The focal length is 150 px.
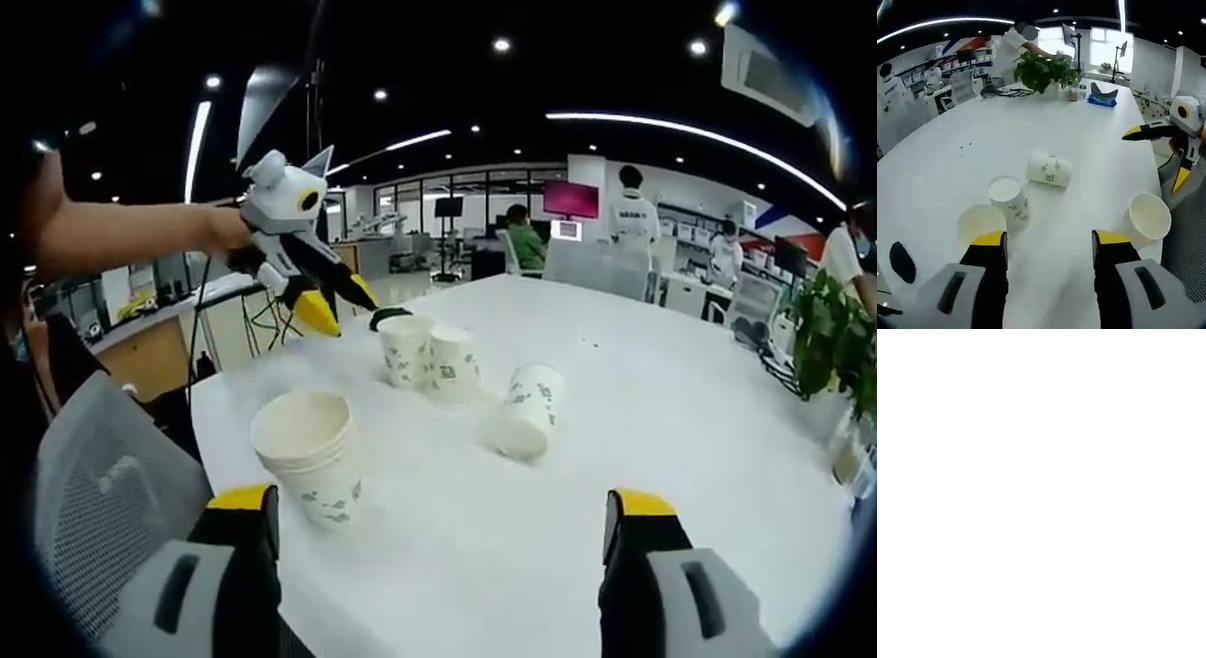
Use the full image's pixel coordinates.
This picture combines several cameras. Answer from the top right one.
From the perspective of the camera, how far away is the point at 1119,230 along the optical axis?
225 millimetres

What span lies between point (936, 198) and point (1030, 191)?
0.244m

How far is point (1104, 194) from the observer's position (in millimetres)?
293

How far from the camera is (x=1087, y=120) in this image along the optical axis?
57.5 cm

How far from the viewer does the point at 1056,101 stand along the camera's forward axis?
789 millimetres

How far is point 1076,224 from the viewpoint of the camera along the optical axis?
245 mm

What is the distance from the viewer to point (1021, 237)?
23.0cm

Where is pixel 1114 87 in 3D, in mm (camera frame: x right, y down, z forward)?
(811, -870, 1315)

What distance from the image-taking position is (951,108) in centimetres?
188.3

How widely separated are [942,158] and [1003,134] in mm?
237

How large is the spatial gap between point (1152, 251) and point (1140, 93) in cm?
504.1

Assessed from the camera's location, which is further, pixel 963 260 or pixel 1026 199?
pixel 1026 199

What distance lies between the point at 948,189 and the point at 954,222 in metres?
0.103

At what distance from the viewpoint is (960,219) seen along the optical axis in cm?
16.7

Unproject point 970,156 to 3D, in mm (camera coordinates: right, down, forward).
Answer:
(-219, -26, 410)

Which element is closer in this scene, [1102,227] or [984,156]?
[1102,227]

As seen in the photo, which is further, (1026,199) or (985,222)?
(1026,199)
